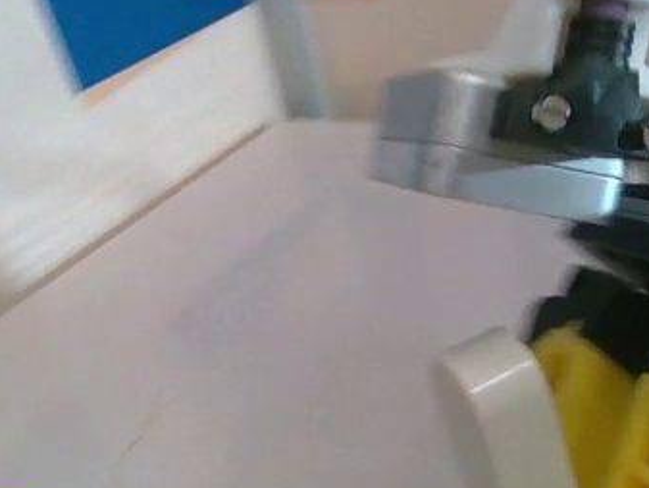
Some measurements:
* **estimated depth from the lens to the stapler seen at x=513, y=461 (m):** 0.145
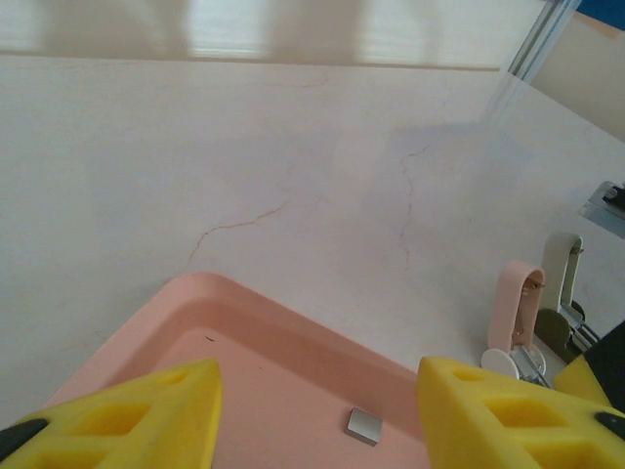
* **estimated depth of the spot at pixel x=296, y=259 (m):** 0.278
